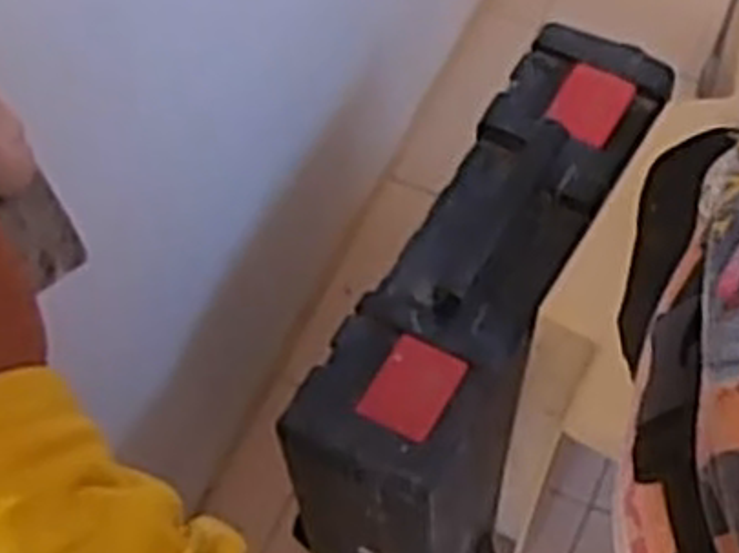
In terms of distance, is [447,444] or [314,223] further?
[314,223]

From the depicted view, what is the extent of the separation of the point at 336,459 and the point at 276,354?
0.512m

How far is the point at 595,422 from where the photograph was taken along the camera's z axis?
1.058m

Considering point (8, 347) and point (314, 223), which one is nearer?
point (8, 347)

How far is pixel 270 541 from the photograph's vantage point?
1.461 m

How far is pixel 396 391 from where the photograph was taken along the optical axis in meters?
1.090

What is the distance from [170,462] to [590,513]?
0.486m

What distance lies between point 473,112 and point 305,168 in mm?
269

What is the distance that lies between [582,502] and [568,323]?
0.495 m

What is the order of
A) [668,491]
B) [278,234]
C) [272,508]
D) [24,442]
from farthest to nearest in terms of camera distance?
1. [278,234]
2. [272,508]
3. [668,491]
4. [24,442]

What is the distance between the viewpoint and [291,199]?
162.7cm

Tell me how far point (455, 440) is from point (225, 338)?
52.5 centimetres

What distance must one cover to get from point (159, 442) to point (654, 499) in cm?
111.3

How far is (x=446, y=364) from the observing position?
1.101 metres

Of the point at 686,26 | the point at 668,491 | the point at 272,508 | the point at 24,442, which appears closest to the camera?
the point at 24,442

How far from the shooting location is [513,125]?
49.25 inches

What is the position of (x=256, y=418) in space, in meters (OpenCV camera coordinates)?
(-0.131, 0.167, 1.529)

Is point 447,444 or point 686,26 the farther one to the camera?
point 686,26

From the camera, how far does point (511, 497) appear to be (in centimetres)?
145.7

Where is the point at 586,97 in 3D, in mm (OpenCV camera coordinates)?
(213, -175, 1268)

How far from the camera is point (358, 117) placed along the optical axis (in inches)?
67.87

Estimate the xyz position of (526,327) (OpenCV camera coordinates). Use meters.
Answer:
(0.138, 0.045, 1.133)

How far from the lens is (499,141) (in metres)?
1.248
